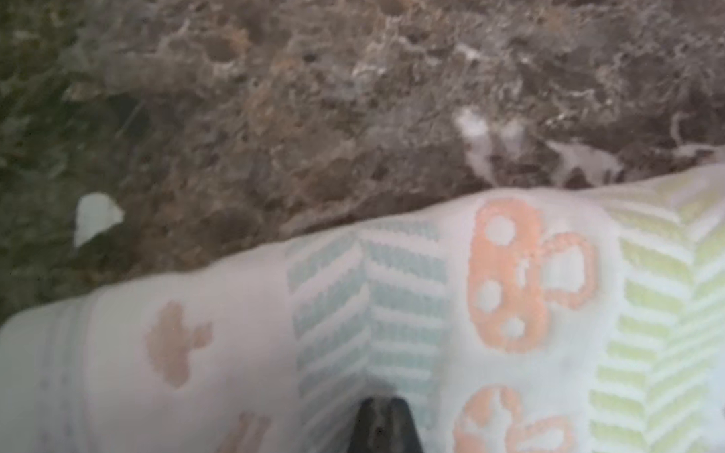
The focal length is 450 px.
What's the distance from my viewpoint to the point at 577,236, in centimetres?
9.5
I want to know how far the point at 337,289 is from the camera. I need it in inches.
3.6
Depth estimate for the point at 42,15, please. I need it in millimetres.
93
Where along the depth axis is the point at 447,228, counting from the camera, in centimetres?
9.4
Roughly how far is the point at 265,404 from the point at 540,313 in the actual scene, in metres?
0.058
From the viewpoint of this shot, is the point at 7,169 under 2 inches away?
no
